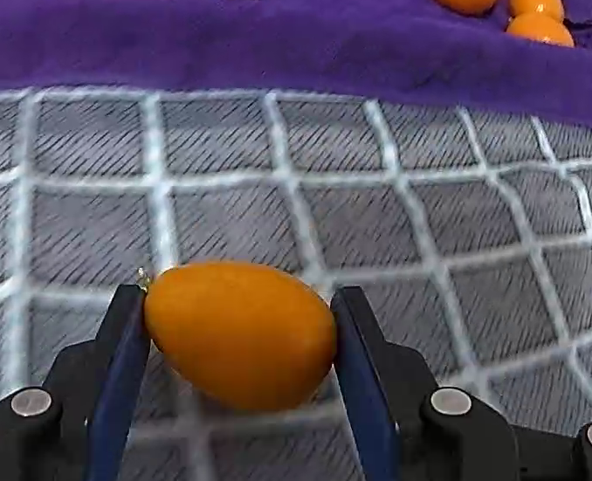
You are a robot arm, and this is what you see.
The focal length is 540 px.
1. At what distance from the camera does the spot at pixel 285,221 appear?
About 6.5 inches.
2. what is distance of the spot at pixel 180,22 to the camera
About 6.3 inches.
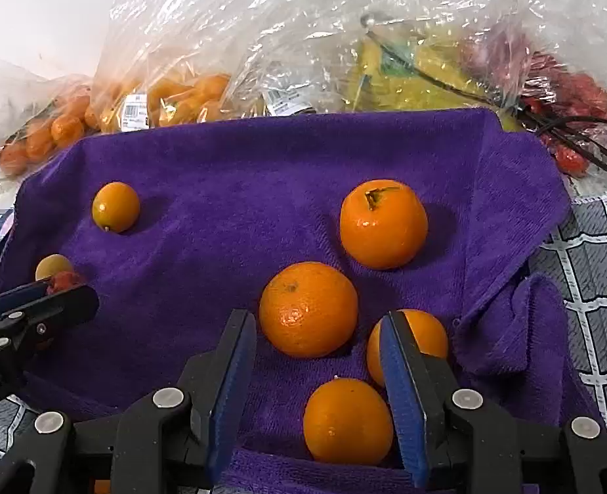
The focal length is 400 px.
3. At what distance from the camera does the spot at pixel 524,138 appear?
About 7.8 inches.
4. what is distance of the spot at pixel 329,370 to the camera
About 6.6 inches.
